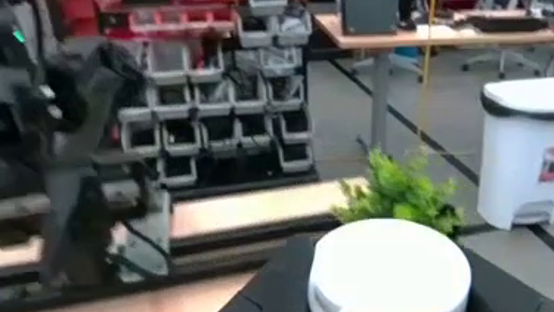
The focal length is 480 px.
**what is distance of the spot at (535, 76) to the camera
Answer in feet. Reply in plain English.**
The camera sees the spot at (535, 76) at a depth of 12.6 ft.

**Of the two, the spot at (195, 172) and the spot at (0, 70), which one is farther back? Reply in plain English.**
Between the spot at (0, 70) and the spot at (195, 172), the one that lies farther from the camera is the spot at (195, 172).

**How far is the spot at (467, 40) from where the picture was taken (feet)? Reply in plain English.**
From the lens, the spot at (467, 40) is about 6.6 ft away.

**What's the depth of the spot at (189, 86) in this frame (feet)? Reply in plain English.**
The camera depth at the spot at (189, 86) is 6.8 ft.

